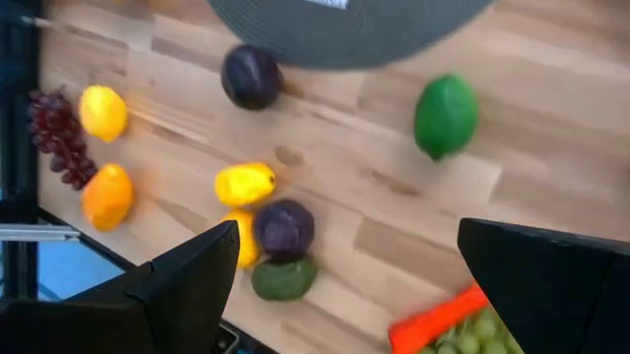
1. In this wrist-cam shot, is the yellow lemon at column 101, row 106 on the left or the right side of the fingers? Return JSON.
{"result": "left"}
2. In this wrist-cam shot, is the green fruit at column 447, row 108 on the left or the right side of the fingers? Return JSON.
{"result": "right"}
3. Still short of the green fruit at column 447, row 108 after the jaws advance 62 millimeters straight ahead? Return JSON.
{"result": true}
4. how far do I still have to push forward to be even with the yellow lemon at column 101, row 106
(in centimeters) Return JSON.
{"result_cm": 31.1}
